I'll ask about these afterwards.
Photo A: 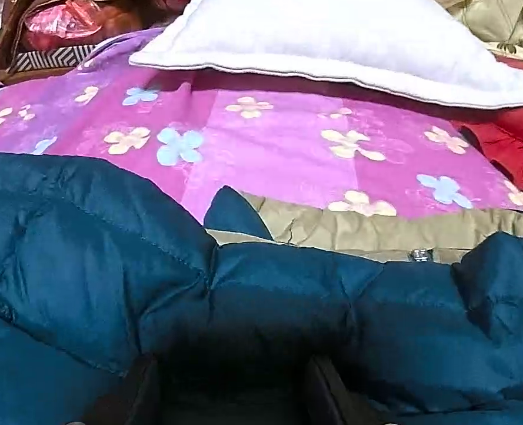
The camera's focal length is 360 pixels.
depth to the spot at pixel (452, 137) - 0.310 meters
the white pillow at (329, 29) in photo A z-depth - 0.316 meters
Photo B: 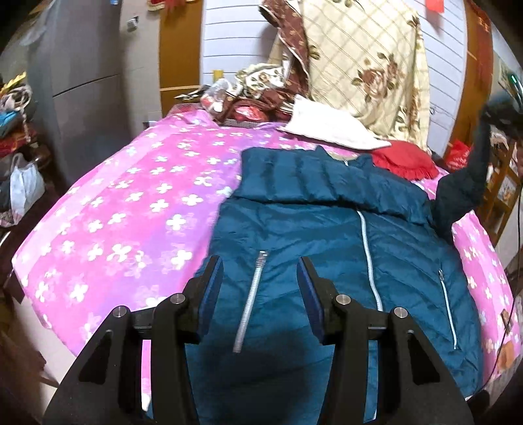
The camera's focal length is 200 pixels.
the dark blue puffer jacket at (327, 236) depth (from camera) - 0.315 meters
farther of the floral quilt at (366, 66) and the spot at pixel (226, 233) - the floral quilt at (366, 66)
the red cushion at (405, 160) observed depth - 0.605 meters
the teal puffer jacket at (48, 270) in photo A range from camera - 0.111 meters
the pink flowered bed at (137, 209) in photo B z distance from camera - 0.378 meters
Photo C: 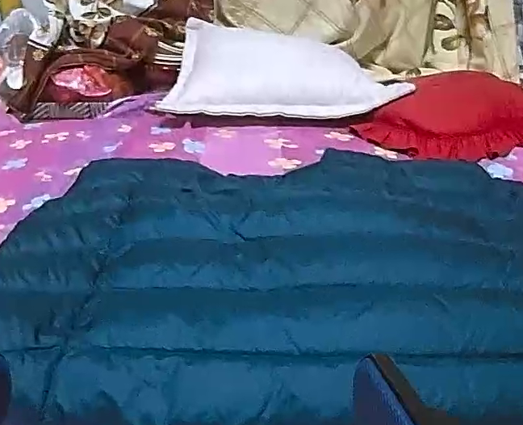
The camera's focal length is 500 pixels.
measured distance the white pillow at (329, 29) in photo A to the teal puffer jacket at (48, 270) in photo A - 0.317 meters
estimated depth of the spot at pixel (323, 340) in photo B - 0.065 meters
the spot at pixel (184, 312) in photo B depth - 0.072 meters
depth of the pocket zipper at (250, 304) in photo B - 0.230 meters
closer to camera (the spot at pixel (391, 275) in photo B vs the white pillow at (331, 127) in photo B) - the spot at pixel (391, 275) in photo B
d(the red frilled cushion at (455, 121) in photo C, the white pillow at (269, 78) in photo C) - 0.324 meters
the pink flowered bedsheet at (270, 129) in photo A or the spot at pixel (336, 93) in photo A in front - the pink flowered bedsheet at (270, 129) in photo A
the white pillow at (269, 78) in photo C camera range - 0.847 meters
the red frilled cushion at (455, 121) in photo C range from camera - 0.757 meters
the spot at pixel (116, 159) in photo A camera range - 0.256 meters
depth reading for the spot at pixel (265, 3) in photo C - 1.120 meters
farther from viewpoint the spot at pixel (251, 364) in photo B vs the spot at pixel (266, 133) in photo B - the spot at pixel (266, 133) in photo B
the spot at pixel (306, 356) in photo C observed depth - 0.276 meters
